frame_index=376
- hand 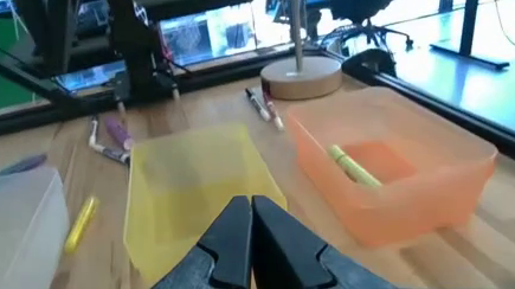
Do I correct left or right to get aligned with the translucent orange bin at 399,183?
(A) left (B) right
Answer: B
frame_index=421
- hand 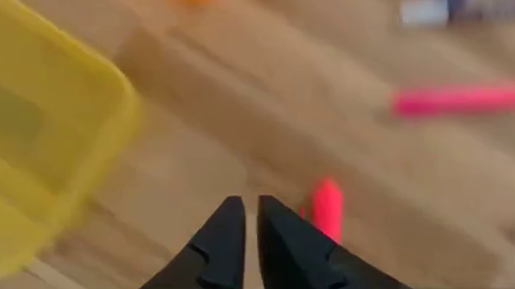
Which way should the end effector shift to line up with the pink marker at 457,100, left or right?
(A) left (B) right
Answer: B
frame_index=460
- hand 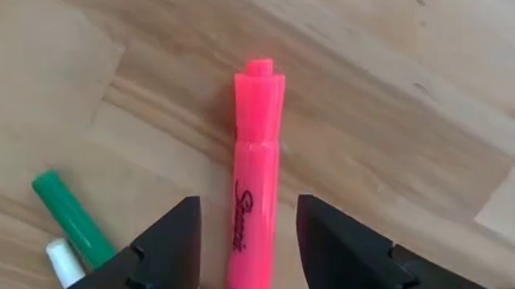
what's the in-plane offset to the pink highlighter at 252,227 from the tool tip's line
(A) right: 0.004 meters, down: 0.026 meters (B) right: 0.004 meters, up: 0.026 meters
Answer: A
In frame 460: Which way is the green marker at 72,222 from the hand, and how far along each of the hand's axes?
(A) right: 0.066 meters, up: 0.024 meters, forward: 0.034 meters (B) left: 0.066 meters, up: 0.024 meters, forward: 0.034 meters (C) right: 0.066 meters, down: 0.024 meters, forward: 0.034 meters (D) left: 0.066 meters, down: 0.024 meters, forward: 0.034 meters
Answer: D
